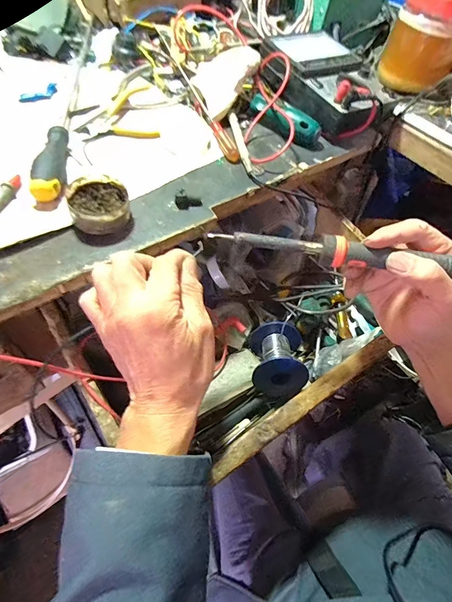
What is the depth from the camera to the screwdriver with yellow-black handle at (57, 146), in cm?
41.8
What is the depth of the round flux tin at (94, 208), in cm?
33.0
